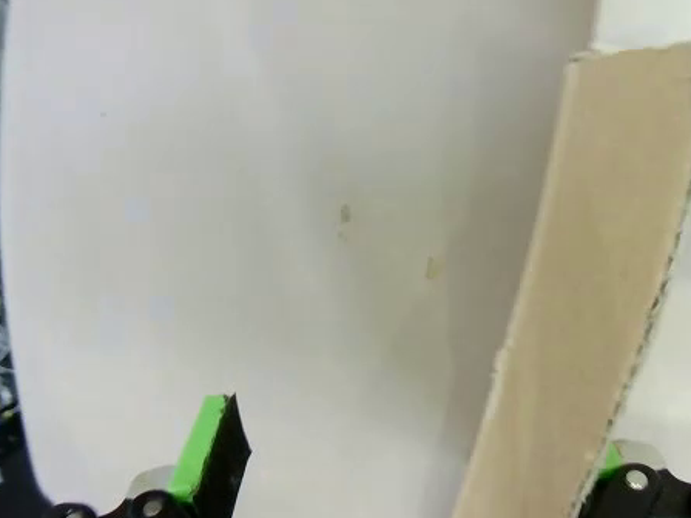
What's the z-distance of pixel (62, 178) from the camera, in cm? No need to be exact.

39

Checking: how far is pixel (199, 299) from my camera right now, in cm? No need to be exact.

37

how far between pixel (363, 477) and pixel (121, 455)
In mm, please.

233

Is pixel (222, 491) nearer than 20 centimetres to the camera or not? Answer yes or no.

yes

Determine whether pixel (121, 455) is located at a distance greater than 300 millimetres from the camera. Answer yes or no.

yes

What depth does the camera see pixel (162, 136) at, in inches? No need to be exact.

14

